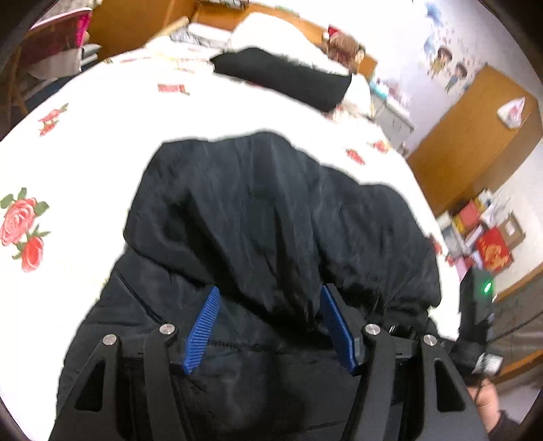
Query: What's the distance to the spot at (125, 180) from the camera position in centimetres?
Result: 23.3 cm
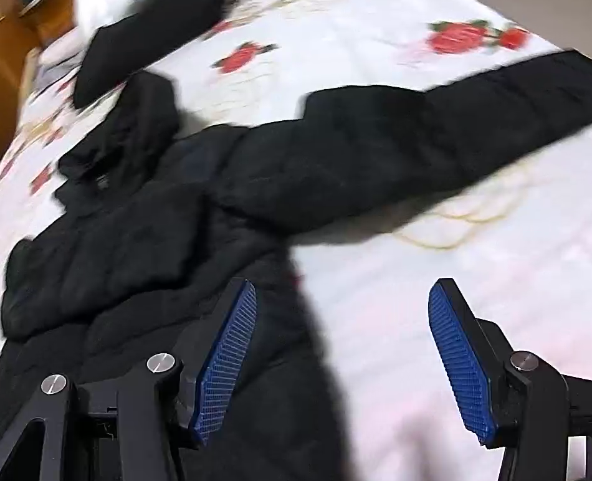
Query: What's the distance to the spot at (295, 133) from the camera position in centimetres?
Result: 39.2 cm
